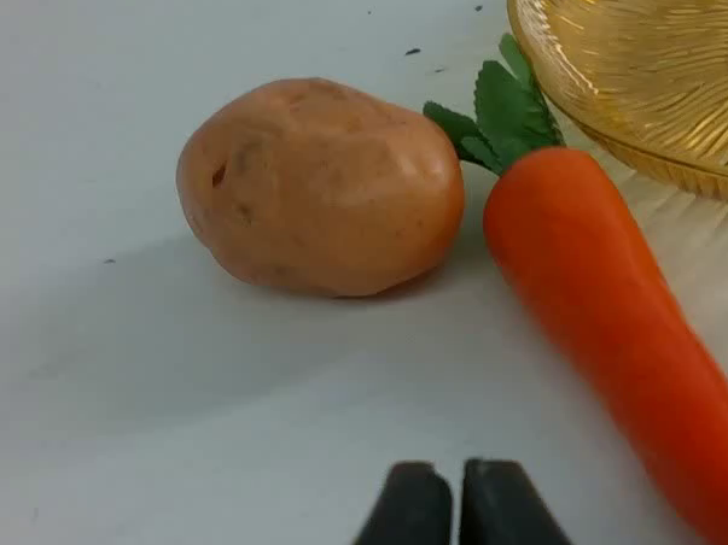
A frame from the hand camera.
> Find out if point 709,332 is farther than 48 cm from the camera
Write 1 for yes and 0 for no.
0
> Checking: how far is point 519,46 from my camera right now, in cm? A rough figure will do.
approximately 36 cm
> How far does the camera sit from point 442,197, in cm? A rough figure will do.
approximately 30 cm
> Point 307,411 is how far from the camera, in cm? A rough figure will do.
approximately 30 cm
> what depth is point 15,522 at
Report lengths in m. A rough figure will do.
approximately 0.30 m
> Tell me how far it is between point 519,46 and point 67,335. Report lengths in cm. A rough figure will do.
approximately 17 cm
